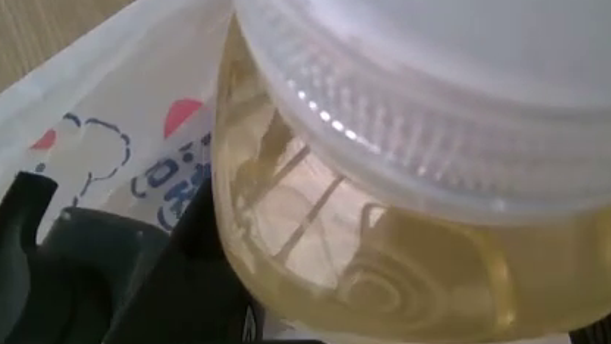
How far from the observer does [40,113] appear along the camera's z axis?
190mm

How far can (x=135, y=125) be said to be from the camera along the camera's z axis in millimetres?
211

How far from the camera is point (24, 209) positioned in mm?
118

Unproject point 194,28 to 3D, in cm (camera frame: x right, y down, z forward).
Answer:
(-4.6, -6.1, 20.5)

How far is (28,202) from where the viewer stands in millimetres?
119

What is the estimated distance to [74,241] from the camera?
144mm

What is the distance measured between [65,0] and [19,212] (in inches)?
10.87

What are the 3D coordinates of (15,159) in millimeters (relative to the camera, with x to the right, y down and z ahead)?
(-108, -5, 190)

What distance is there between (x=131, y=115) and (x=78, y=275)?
9.4 cm

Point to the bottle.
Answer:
[444,240]

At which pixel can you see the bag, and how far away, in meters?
(78, 122), 0.197 meters

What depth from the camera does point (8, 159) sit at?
7.44 inches

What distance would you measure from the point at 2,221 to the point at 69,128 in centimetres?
8.8

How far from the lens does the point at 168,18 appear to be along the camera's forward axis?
7.82 inches

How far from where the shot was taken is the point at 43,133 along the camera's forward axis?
0.193m
